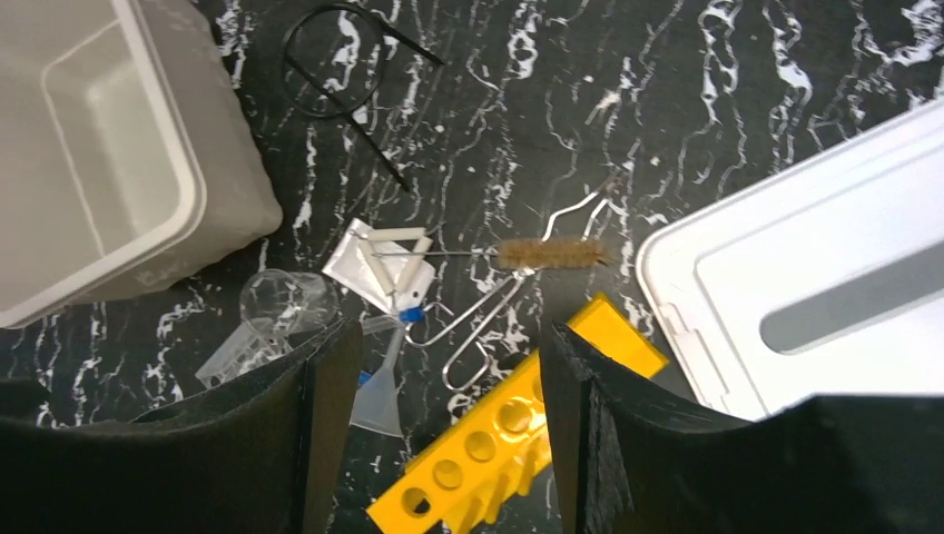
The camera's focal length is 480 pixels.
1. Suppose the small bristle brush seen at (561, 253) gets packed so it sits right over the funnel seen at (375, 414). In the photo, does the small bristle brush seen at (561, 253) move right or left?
Left
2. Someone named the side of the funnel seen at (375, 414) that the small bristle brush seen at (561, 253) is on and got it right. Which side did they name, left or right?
Right
